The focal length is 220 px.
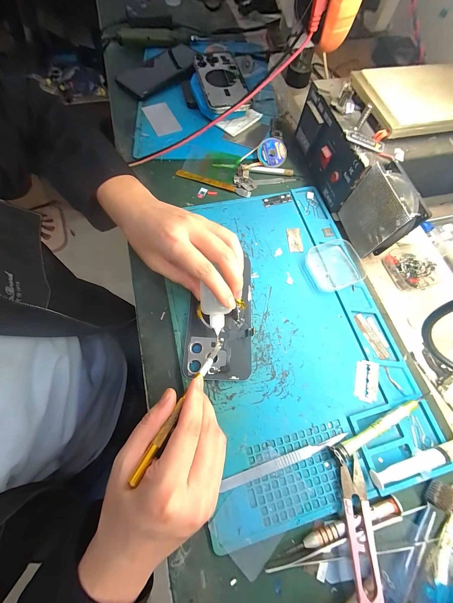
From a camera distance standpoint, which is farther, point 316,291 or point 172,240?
point 316,291

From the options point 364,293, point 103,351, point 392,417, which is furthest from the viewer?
point 103,351

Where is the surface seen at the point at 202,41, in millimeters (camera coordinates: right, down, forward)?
(-50, -551, 471)

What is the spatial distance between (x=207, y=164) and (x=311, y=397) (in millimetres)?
369

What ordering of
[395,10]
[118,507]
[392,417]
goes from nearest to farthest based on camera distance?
[118,507] → [392,417] → [395,10]

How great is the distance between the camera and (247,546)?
0.192 m

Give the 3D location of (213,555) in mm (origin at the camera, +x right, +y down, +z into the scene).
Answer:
(-11, 219, 191)

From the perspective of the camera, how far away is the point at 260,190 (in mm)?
346

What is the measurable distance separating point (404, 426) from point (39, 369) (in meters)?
0.394

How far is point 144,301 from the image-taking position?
271 millimetres

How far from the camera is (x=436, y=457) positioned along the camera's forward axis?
8.32 inches

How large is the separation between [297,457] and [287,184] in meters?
0.366

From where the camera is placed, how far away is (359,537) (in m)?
0.193

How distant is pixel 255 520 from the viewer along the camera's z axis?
0.657 feet

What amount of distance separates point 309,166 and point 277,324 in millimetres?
262

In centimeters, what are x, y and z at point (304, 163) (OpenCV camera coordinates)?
(12.5, -22.1, 35.4)

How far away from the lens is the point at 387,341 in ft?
0.866

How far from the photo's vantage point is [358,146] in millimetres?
258

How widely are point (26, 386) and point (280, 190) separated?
405 millimetres

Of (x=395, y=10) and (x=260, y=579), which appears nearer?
(x=260, y=579)

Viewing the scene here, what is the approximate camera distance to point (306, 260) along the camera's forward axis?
295 millimetres

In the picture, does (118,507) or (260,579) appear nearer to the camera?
(118,507)

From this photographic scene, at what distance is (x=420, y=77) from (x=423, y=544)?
1.685ft
